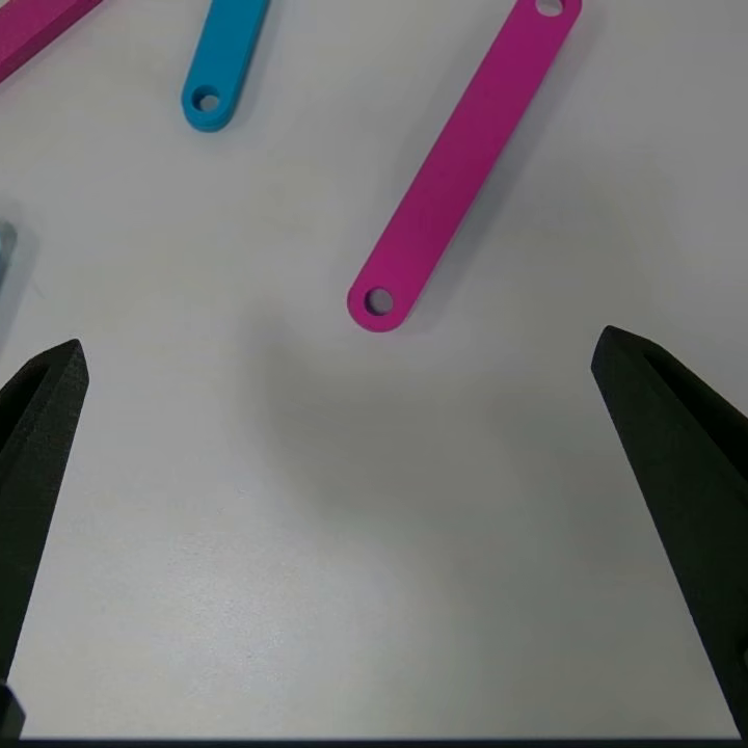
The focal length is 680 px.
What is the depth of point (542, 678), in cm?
20.5
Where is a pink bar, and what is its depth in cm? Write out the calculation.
Position in the image: (466, 157)
Opposite edges: (436, 143), (490, 174)
Size in the image = sqrt((490 - 436)**2 + (174 - 143)**2) = 62 px
Real size ~ 2.0 cm
Depth = focal length * real size / size in the image = 680 * 2.0 / 62 = 21.9 cm
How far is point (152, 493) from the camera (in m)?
0.225
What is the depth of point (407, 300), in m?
0.211
